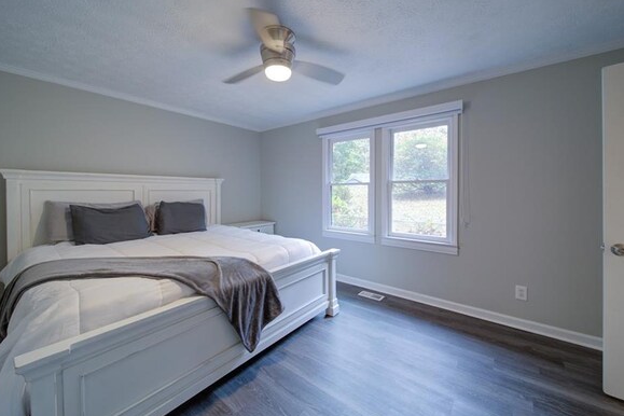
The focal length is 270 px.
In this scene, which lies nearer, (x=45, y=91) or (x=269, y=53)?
(x=269, y=53)

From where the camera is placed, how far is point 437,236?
286 centimetres

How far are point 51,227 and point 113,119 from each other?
132cm

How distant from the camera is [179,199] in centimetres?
354

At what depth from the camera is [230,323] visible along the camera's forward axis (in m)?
1.77

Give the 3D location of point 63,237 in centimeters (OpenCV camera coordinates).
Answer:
(-227, 27, 250)

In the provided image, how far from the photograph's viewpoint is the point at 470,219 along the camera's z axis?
8.57ft

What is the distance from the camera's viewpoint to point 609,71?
1.54 metres

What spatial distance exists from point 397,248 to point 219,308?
2.16m

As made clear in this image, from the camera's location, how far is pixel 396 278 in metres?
3.15

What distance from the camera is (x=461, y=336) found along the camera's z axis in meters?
2.28

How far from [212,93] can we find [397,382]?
3.21m

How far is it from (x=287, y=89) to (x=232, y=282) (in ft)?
6.99

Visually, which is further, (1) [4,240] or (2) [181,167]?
(2) [181,167]

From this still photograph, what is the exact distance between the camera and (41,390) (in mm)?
1055

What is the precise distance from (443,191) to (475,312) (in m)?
1.24

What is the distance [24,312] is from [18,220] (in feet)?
5.65

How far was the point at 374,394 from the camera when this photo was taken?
1.67 metres

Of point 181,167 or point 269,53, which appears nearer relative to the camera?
point 269,53

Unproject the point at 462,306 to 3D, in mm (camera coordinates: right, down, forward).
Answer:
(1536, 995, 2685)

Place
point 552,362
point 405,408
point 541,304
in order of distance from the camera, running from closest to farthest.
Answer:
point 405,408
point 552,362
point 541,304

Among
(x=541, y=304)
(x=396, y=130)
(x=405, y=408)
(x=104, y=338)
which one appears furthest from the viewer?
(x=396, y=130)

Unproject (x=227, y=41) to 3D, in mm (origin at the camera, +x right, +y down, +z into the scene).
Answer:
(-618, -1237, 1957)
